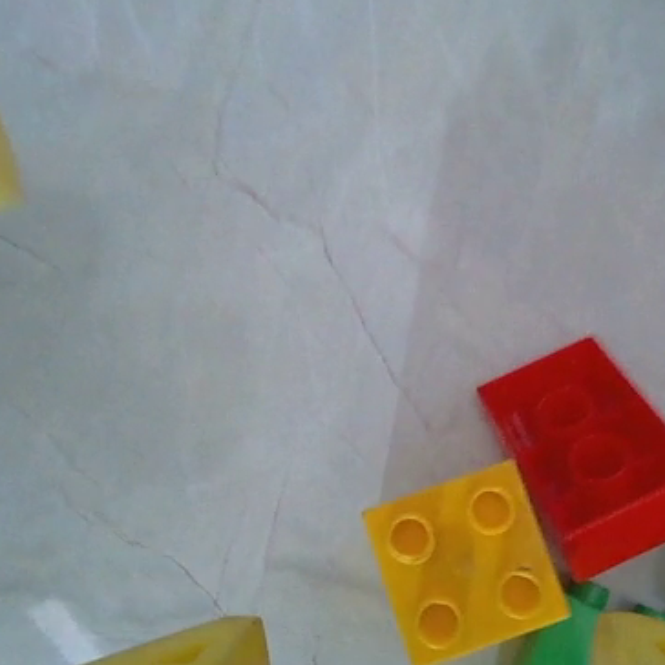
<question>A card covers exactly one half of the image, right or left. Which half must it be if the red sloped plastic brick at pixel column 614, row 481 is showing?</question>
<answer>Left</answer>
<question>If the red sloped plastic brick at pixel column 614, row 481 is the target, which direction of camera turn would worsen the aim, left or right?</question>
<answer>Left</answer>
